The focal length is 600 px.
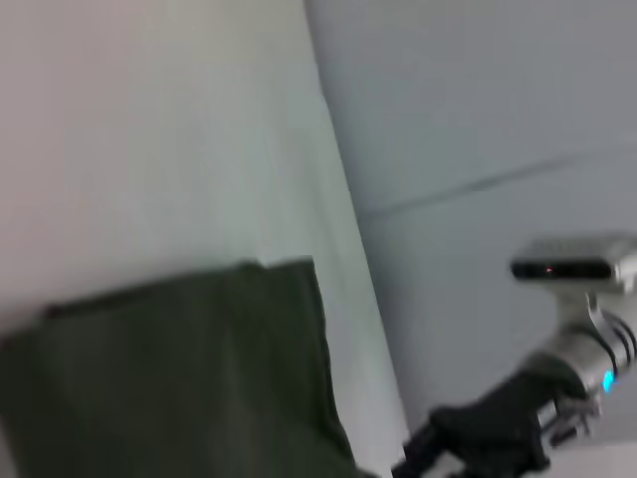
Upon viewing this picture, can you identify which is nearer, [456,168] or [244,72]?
[244,72]

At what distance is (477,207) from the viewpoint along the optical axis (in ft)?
2.752

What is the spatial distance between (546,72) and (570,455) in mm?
502

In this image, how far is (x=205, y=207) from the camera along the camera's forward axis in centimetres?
45.3

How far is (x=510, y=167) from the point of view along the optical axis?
0.824 meters

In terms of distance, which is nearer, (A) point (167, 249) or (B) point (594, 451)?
(A) point (167, 249)

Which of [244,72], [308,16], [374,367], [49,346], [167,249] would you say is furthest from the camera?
[308,16]

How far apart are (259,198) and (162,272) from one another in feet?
0.629

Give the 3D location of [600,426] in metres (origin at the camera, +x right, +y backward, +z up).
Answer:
(0.367, -0.778, -0.234)

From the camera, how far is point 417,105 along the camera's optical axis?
0.870 meters

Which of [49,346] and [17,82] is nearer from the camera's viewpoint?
[49,346]

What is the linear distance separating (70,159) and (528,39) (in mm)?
685

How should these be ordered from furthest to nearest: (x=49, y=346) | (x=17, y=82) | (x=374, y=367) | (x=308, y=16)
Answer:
(x=308, y=16), (x=374, y=367), (x=17, y=82), (x=49, y=346)

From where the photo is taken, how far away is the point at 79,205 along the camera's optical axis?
1.059 feet

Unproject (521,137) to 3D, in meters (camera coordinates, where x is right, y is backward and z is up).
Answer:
(0.281, -0.819, 0.141)

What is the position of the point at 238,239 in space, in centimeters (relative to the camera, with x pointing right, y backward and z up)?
(-6.0, -49.2, 0.3)

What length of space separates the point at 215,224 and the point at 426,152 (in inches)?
18.95

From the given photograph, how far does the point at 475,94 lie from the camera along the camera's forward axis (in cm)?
84.2

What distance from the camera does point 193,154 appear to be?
45.8cm

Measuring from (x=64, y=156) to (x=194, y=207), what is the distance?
0.413 ft

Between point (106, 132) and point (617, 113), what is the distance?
66.6 centimetres

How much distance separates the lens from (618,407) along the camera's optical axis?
775mm

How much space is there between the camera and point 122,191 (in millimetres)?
362
